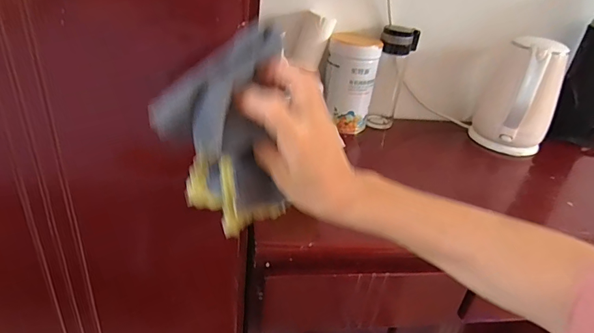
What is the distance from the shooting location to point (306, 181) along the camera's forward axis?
14.41 inches

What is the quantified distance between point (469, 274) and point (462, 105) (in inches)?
28.31

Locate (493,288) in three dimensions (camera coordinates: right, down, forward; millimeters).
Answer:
(169, 105, 342)

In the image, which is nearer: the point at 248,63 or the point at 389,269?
the point at 248,63

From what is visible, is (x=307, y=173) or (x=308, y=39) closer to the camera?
(x=307, y=173)

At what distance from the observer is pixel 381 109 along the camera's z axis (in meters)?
0.963

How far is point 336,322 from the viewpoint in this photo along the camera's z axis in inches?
44.36

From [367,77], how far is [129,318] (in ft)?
2.699

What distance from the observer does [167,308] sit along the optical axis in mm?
1059

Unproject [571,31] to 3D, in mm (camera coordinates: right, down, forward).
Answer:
(690, -340, 1000)

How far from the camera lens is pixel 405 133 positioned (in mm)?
1108

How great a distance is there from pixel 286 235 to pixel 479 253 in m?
0.403

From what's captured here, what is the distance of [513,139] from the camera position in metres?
0.861

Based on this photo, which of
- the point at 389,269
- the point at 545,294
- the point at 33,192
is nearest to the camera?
the point at 545,294

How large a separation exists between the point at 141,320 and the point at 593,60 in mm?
1275

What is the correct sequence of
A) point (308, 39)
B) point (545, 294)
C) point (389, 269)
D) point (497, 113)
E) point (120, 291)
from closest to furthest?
point (545, 294)
point (389, 269)
point (308, 39)
point (497, 113)
point (120, 291)

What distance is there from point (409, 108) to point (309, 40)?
1.208 ft

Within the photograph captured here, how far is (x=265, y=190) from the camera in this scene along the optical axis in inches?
16.08

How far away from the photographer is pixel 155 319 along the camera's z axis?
1040 millimetres

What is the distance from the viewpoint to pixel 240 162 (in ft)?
1.292

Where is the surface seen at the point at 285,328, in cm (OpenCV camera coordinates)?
(-3.2, 45.8, 112.7)

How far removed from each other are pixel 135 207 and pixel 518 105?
932 millimetres

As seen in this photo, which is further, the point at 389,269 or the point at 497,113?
the point at 497,113
